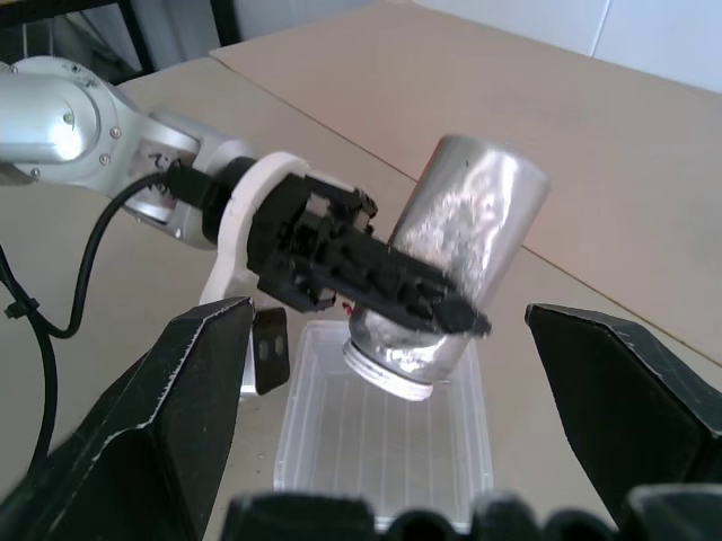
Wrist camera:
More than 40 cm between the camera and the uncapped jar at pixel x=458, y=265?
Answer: no
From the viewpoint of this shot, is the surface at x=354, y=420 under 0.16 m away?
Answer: no
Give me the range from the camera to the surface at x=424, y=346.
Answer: 18.4 cm
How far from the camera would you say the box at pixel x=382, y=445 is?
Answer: 26.4 cm
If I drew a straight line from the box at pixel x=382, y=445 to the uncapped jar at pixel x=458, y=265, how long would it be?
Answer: 13.6 cm
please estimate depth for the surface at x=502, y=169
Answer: 17.8 cm
